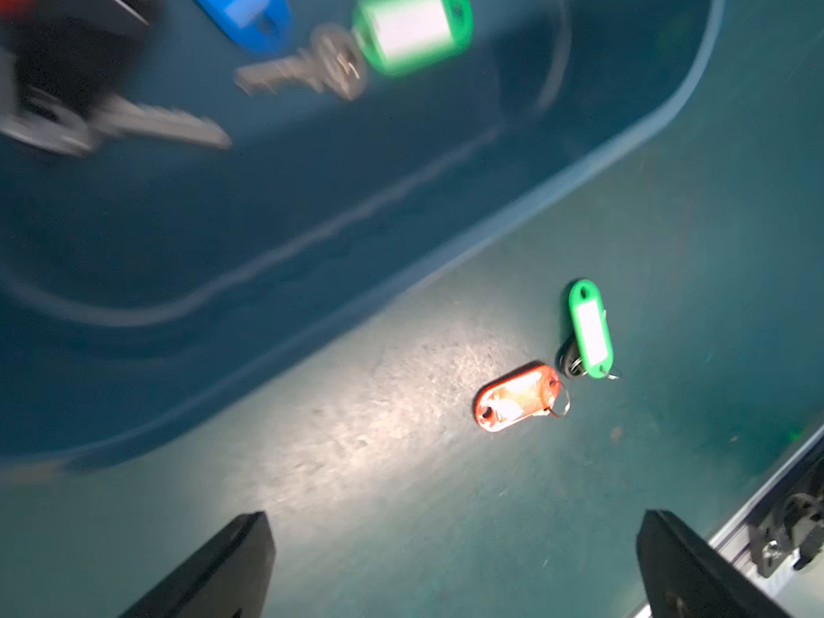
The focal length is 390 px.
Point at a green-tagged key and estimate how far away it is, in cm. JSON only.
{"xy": [412, 21], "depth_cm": 14.1}
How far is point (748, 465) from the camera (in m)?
0.316
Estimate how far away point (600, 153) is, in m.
0.115
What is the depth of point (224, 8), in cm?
11.5
